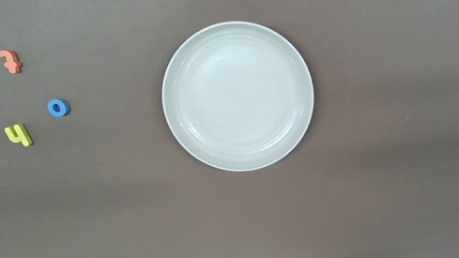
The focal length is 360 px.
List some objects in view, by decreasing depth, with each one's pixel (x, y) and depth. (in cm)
- yellow letter: [17, 133], 50.9 cm
- blue letter o: [56, 107], 50.6 cm
- white plate: [237, 96], 49.1 cm

